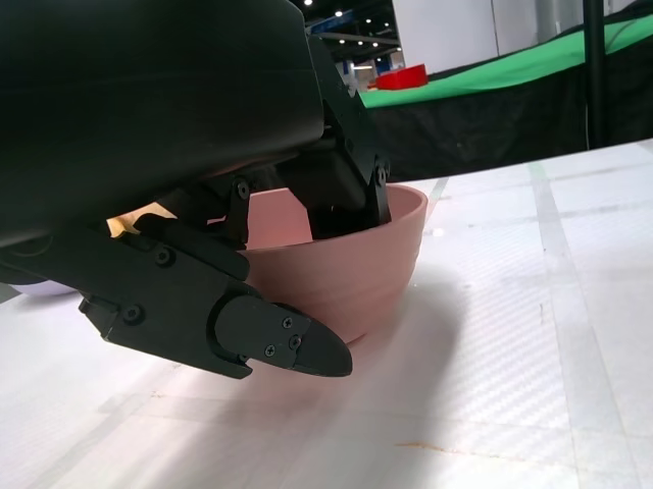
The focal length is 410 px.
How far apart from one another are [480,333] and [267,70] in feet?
0.419

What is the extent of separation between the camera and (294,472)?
0.387 feet

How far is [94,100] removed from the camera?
5.9 cm

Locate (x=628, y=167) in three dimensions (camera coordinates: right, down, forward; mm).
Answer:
(228, -60, 308)

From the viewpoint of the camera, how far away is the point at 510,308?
6.71 inches

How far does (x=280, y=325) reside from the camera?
0.355 ft

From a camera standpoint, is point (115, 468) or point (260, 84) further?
point (115, 468)

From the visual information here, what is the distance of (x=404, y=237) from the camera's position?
0.463 feet

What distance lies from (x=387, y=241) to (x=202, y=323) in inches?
2.60

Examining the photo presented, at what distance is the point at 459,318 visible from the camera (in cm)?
17.4

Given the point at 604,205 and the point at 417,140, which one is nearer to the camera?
the point at 604,205

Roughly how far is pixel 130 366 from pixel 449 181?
328 mm

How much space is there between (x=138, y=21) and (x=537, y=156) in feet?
2.391

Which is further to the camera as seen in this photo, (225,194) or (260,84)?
(225,194)

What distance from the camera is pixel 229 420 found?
14.9cm

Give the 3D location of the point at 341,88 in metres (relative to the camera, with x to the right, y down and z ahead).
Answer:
(0.003, -0.045, 0.117)

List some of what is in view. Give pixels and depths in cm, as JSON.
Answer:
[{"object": "bowl", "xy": [347, 265], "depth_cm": 12.8}]

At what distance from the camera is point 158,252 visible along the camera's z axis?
3.38 inches
